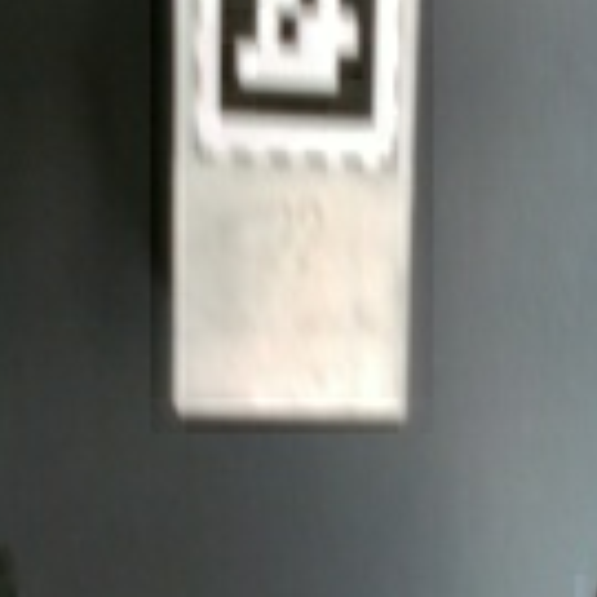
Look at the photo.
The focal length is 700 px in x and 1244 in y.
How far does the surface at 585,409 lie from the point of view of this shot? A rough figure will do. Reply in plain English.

Depth: 13 cm.

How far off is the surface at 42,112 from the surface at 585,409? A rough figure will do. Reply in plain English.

I get 10 cm.

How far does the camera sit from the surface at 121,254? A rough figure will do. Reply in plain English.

It's about 12 cm away.

